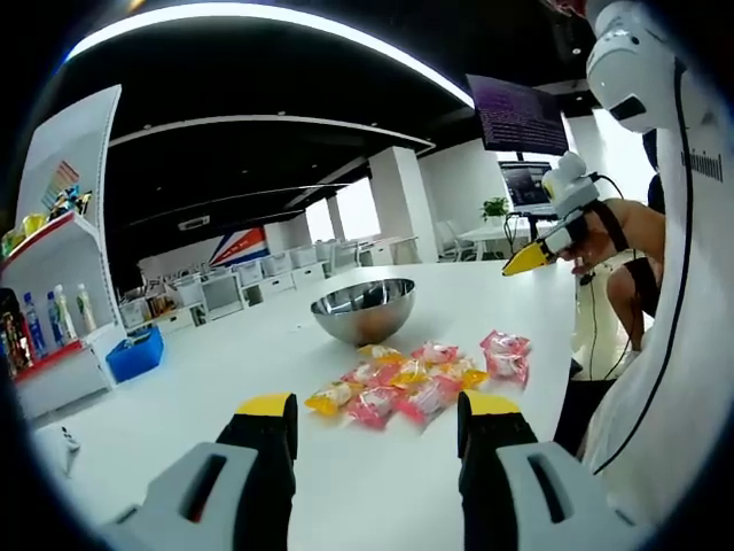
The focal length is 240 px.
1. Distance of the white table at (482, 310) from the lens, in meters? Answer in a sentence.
The range from the camera to the white table at (482, 310) is 0.462 m.
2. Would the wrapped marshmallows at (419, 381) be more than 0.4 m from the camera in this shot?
no
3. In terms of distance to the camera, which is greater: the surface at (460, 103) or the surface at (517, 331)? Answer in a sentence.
Of the surface at (460, 103) and the surface at (517, 331), the more distant from the viewpoint is the surface at (460, 103).
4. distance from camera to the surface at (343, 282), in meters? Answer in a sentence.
Seen from the camera, the surface at (343, 282) lies at a depth of 1.130 m.
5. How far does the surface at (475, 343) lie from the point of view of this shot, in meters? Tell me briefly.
The depth of the surface at (475, 343) is 0.349 m.
